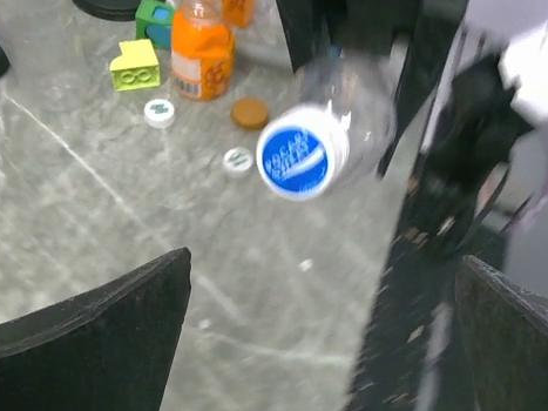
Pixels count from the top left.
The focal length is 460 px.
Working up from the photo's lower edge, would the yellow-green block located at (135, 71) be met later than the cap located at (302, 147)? yes
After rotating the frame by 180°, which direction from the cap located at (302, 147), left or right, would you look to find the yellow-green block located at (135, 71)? right
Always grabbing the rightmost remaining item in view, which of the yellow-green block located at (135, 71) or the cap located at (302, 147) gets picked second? the yellow-green block
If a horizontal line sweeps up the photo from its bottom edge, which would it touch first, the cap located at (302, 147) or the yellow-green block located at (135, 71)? the cap
